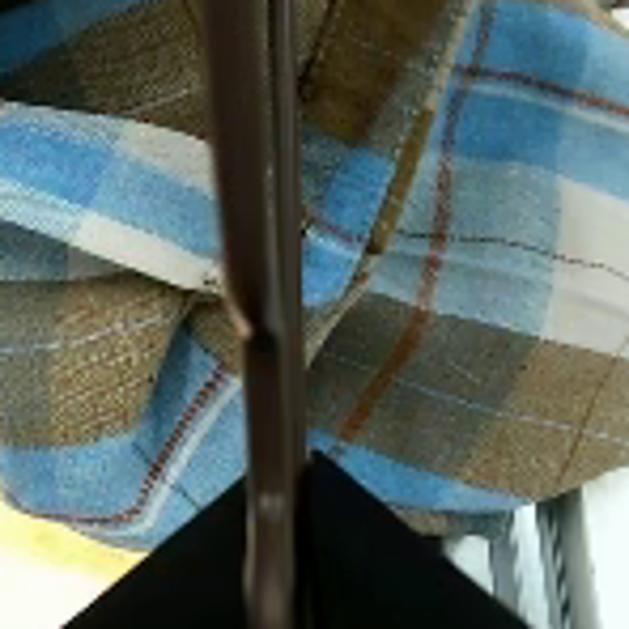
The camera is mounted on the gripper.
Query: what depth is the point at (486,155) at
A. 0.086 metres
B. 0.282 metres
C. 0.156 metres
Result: B. 0.282 metres
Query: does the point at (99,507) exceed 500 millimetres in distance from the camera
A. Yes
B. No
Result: B. No
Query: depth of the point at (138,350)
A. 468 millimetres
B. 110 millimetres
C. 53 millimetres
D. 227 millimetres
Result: D. 227 millimetres
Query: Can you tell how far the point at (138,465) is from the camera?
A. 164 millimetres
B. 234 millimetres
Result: B. 234 millimetres
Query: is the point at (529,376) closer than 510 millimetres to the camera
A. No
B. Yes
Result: B. Yes
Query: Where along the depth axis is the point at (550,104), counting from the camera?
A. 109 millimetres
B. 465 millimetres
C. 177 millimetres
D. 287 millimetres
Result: D. 287 millimetres
